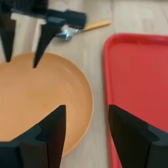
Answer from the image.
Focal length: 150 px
Query: Is the gripper lined up with the spoon at 97,25 to within 40mm? Yes or no?
Result: no
Query: How far away along the pointing direction is the spoon at 97,25 from the gripper fingertips?
Result: about 381mm
